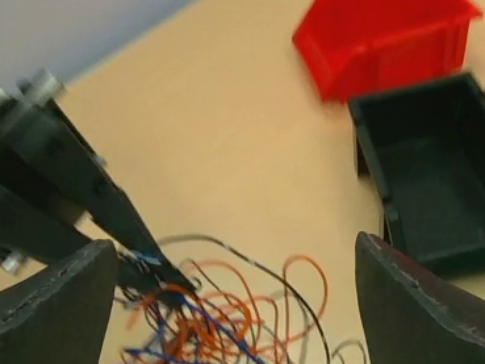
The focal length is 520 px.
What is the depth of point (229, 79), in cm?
65.7
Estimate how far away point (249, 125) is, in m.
0.601
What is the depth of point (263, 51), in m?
0.678
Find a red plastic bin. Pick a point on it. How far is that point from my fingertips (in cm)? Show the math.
Where the fingertips would meet: at (233, 248), depth ≈ 14.9 cm
Red plastic bin: at (409, 9), depth ≈ 62.6 cm
Ahead = object depth - fingertip depth = 62.6 - 14.9 = 47.7 cm
Right of the fingertips ≈ 19.6 cm
Down from the fingertips ≈ -22.6 cm
Total distance = √(ahead² + right² + down²) = √(47.7² + 19.6² + (-22.6)²) = 56.3 cm
